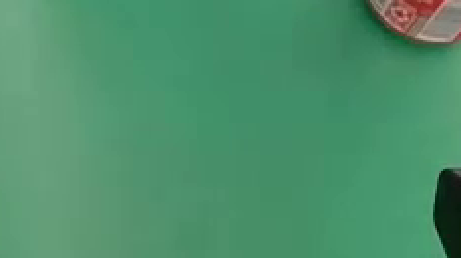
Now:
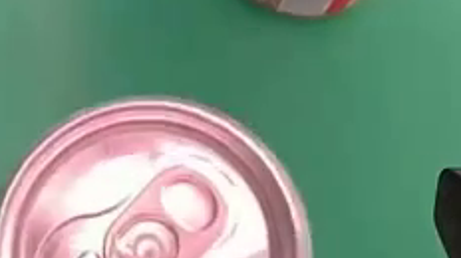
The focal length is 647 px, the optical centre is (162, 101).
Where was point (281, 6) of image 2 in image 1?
[419, 33]
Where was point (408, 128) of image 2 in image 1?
out of view
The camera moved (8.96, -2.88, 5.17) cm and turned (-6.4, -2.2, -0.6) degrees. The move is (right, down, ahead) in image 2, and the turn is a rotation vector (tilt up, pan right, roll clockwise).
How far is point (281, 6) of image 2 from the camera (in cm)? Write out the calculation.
Match in image 1: (419, 33)
Lens distortion: small
With the camera's turn undone = (419, 33) rotated by (6.4, 2.2, 0.6) degrees = (454, -40)
Parallax in x = 454 − 281 = 173 px
Pixels from centre = 454 − 162 = 292 px
Depth = (focal length × move right − pixels from centre × move ahead) / parallax = (647 × 8.96 − 292 × 5.17) / 173 = (5797.12 − 1509.64) / 173 = 4287.48 / 173 = 24.8 cm
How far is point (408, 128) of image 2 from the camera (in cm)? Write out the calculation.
Match in image 1: out of view, so can't triangulate
Depth by eye ≈ 24.9 cm
